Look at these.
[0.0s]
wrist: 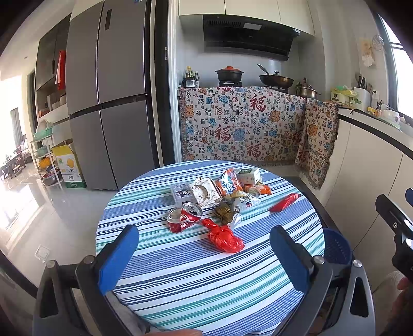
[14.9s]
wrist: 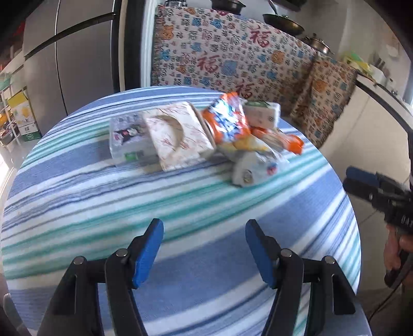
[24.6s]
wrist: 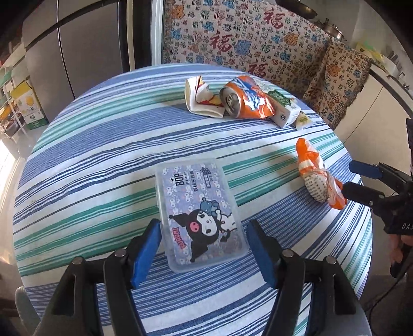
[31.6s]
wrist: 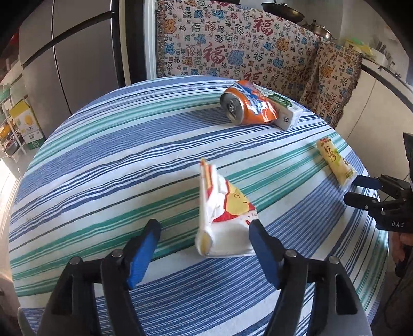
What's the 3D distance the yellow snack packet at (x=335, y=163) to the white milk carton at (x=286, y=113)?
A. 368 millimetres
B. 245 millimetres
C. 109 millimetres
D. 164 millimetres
C
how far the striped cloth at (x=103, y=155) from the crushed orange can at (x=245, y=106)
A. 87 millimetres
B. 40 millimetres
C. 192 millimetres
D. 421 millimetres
C
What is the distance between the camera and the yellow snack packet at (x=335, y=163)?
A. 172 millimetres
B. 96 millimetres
A
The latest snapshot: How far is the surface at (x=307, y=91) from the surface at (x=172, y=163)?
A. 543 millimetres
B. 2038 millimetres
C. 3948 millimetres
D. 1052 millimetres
D
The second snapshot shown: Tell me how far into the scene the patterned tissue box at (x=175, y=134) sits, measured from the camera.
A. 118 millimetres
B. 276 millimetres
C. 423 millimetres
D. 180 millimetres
D
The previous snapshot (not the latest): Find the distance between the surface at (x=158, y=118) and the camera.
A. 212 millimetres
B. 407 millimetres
A
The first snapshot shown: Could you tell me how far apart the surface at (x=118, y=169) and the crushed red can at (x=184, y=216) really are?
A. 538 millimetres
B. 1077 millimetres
B
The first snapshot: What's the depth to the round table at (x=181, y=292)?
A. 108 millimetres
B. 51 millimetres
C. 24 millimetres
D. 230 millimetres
D
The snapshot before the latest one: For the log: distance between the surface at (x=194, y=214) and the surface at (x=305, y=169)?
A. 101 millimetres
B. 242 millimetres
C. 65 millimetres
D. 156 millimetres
D
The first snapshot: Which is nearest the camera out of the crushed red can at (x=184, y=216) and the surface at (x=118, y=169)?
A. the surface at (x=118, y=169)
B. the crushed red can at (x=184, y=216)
B
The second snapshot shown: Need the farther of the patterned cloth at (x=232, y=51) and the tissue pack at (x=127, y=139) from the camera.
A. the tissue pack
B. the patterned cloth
B
